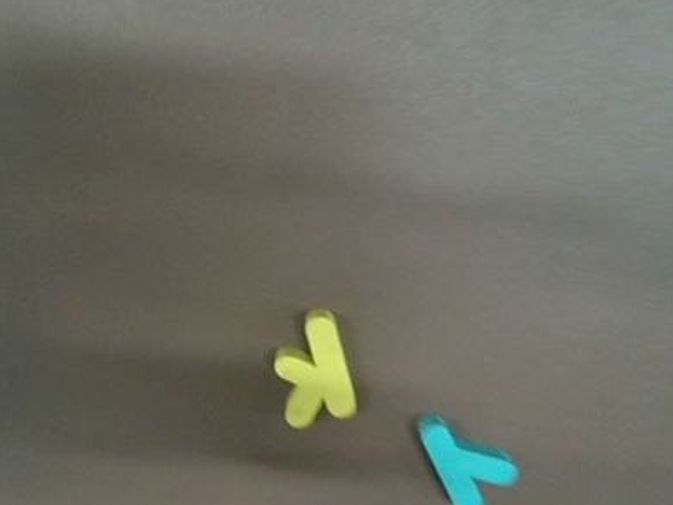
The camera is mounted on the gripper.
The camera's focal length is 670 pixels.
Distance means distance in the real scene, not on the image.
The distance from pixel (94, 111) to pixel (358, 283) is 89 mm.
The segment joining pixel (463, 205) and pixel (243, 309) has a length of 71 mm.
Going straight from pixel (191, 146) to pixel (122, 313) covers 55 mm.
